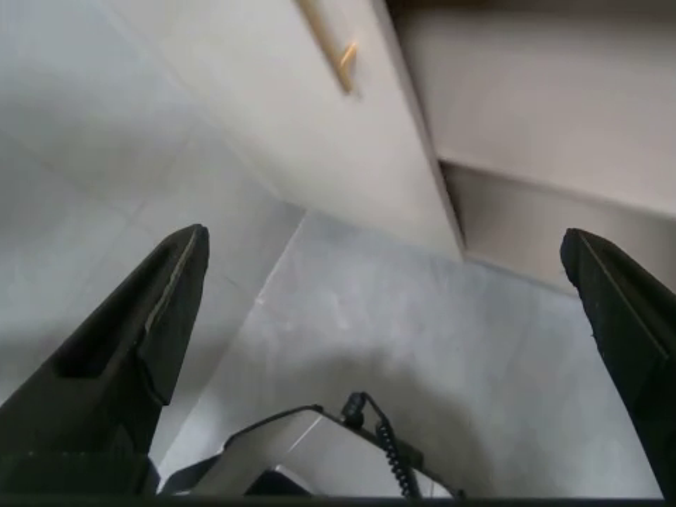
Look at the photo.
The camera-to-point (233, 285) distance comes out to 100 cm.
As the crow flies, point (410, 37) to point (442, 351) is 53 cm.
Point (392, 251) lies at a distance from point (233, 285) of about 34 cm.
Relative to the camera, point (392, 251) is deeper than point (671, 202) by 55 cm.
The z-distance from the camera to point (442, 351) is 85 cm.
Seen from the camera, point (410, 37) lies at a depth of 64 cm.
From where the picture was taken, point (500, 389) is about 78 cm away.
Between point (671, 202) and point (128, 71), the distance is 70 cm.
